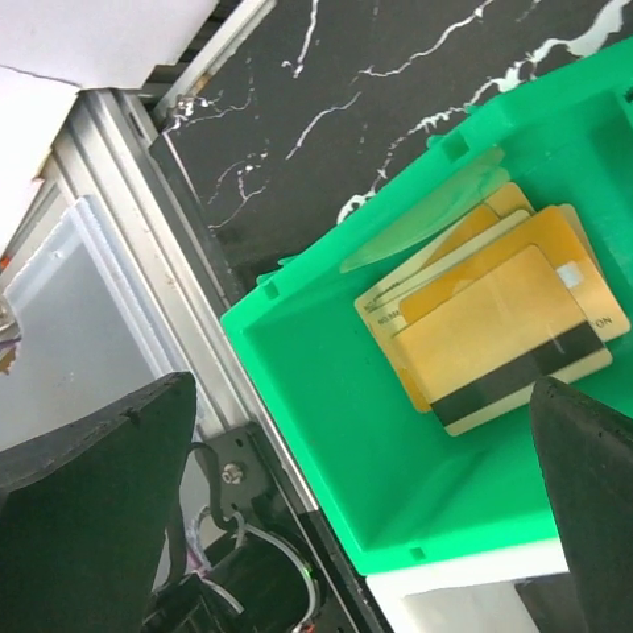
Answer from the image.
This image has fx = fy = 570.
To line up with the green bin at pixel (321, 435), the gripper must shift left.
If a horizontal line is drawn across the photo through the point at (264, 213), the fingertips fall below it.
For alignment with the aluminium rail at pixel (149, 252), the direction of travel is left.
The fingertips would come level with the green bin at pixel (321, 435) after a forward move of 3.0 centimeters.
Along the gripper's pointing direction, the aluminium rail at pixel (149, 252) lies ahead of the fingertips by 19.2 centimeters.
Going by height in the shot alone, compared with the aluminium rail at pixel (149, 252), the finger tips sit lower.
